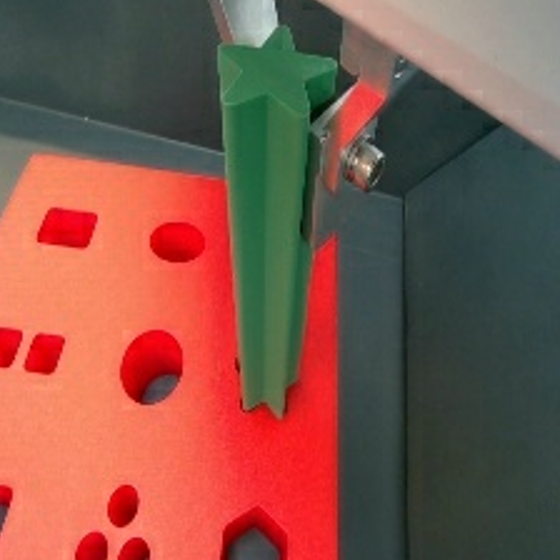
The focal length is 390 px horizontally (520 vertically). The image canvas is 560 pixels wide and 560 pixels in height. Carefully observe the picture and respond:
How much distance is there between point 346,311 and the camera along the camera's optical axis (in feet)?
1.026

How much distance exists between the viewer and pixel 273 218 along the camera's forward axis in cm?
13.4

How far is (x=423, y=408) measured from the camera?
0.268 metres

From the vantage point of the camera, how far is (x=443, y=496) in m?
0.236

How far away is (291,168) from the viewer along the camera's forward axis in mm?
118

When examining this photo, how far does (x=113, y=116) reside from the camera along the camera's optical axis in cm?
37.5

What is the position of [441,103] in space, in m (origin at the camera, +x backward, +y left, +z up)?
(-0.316, -0.132, 0.108)

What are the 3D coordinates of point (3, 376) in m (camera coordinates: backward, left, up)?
(-0.215, 0.155, -0.040)

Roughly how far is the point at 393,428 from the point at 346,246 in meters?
0.122

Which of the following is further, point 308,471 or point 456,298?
point 456,298

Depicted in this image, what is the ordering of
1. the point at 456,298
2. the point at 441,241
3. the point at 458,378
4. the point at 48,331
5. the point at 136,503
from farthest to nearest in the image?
the point at 441,241, the point at 456,298, the point at 458,378, the point at 48,331, the point at 136,503

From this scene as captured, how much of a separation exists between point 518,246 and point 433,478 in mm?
130

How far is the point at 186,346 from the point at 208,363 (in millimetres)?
16

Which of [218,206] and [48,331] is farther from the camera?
[218,206]

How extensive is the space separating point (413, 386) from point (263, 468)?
0.128m

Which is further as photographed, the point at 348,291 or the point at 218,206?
the point at 348,291

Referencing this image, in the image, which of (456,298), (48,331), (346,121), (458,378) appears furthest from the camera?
(456,298)

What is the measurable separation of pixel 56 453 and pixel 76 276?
0.084m

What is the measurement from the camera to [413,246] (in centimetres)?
33.4

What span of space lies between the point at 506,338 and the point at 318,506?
14.3 centimetres

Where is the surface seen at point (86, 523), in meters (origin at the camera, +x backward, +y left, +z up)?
(-0.189, 0.094, -0.089)

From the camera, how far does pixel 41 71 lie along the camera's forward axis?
0.360 metres

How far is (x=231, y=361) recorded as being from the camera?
232 millimetres
